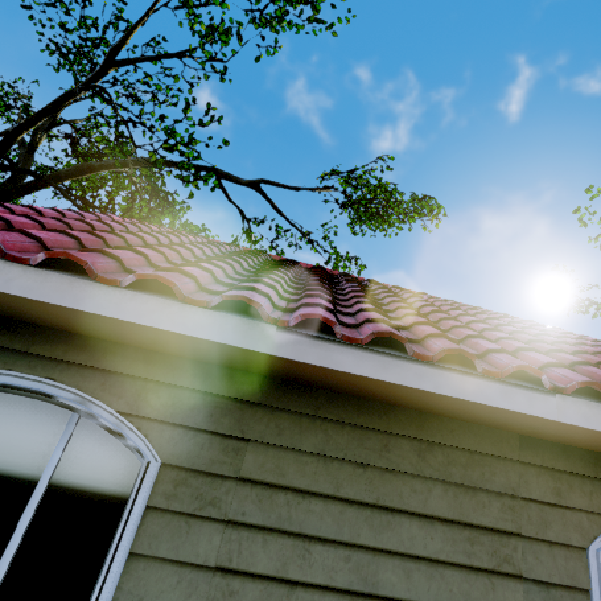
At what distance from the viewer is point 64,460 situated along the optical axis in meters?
2.85

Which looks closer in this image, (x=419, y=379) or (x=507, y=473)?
(x=419, y=379)

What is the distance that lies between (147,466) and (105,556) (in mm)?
516

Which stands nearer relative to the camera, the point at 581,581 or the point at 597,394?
the point at 581,581

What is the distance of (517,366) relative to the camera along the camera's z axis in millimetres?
2784

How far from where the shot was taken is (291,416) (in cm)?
304

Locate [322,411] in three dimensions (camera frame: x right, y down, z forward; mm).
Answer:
(174, 810, 3069)

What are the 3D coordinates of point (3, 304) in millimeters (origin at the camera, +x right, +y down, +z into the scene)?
(-1886, 30, 2958)

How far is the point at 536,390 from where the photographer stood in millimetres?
2790

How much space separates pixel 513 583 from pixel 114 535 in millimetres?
2562

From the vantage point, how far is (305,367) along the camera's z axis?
2817mm

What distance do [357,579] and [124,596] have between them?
134cm

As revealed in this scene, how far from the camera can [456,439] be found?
306 cm

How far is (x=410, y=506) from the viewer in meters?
2.82

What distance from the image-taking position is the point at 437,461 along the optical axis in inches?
117

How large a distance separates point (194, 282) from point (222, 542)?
1736 millimetres

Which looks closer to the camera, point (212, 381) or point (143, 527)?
point (143, 527)

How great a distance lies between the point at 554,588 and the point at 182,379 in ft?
9.55

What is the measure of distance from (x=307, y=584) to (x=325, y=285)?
2710 mm

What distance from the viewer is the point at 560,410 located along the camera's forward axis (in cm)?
274

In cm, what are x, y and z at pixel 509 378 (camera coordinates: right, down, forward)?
(151, 57, 290)
